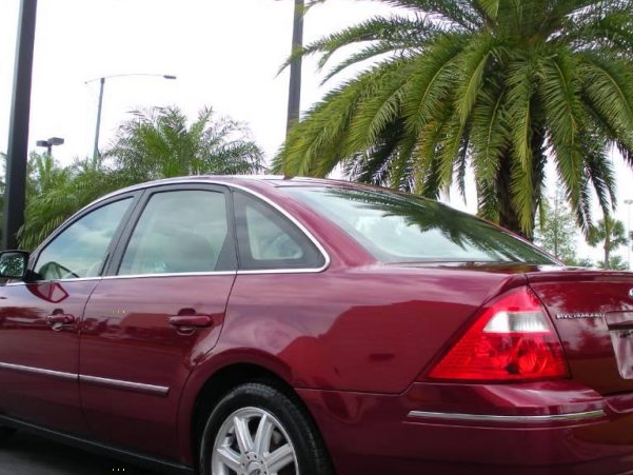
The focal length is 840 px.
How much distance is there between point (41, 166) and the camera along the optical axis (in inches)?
791

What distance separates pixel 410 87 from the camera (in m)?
9.57

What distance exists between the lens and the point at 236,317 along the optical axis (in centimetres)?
335

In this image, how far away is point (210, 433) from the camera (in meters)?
3.37

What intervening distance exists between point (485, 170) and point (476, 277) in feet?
21.6

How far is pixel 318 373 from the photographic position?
2.99 m

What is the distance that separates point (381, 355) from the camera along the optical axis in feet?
9.40

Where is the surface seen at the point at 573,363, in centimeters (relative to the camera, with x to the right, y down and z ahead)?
(84, 42, 275)

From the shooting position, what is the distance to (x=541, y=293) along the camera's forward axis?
9.16 ft

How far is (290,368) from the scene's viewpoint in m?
3.07

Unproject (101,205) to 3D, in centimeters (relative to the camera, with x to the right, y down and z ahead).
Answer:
(-118, -17, 466)

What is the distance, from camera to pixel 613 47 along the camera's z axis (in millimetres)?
9983

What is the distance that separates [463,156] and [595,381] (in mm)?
7760

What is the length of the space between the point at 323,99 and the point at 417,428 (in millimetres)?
8458

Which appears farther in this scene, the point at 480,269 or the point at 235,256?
the point at 235,256

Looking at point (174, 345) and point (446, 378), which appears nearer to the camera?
point (446, 378)

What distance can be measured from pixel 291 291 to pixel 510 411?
3.29 ft

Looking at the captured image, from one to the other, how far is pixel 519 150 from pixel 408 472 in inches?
262

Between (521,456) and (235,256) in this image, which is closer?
(521,456)

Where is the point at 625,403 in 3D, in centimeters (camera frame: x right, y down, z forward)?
(105, 56, 283)

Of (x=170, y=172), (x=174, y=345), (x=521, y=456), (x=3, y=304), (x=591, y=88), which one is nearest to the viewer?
(x=521, y=456)

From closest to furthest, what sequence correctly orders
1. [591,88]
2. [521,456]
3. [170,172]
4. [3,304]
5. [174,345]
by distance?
[521,456] → [174,345] → [3,304] → [591,88] → [170,172]

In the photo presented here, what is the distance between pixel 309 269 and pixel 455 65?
22.3 feet
